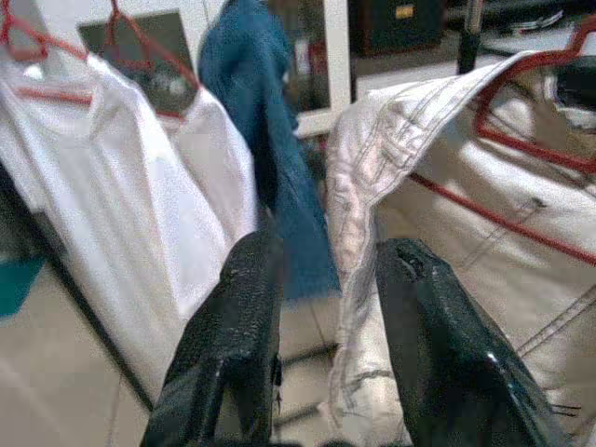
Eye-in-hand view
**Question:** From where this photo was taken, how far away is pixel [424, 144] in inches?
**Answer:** 9.8 inches

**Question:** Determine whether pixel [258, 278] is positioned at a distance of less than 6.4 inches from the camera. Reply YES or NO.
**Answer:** YES

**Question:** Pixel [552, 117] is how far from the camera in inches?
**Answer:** 9.7 inches

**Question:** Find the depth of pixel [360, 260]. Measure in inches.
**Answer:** 12.2 inches

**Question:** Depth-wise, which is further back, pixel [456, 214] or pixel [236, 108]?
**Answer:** pixel [236, 108]

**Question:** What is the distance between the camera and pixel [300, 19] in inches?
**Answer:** 38.1 inches

